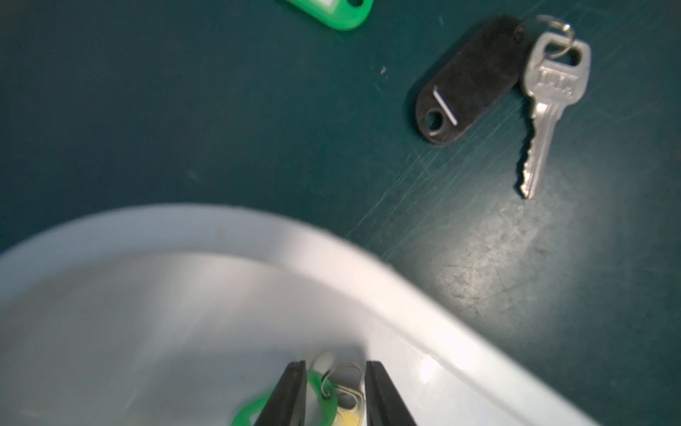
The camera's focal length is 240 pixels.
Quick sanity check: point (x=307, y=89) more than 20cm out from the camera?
No.

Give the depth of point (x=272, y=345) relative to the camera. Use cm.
9.6cm.

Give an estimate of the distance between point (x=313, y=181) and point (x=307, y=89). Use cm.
3.1cm.

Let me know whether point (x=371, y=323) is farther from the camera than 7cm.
Yes.

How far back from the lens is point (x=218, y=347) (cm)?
9.7cm.

